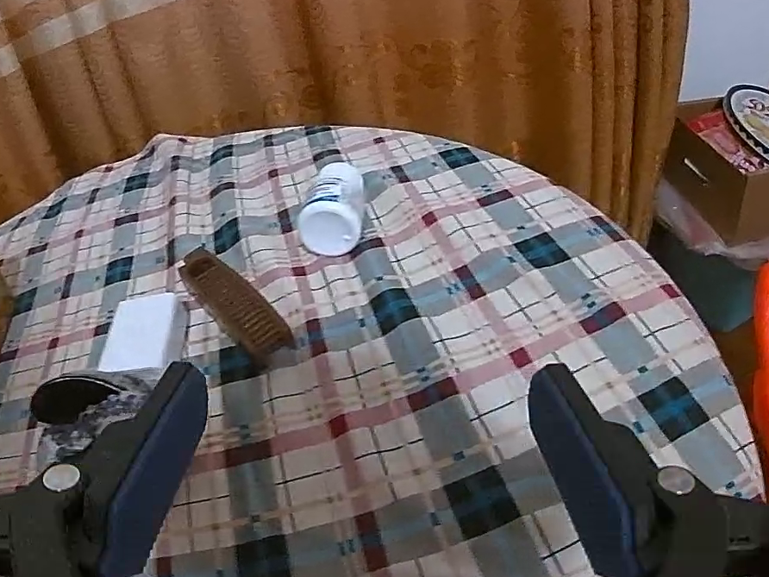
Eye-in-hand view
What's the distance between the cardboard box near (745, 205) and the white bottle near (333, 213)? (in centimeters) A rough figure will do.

The vector from the cardboard box near (745, 205) to the white bottle near (333, 213) has a length of 72cm.

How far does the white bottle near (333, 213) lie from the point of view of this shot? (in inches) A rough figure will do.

The white bottle near (333, 213) appears at a camera distance of 11in.

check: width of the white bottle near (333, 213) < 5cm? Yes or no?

Yes.

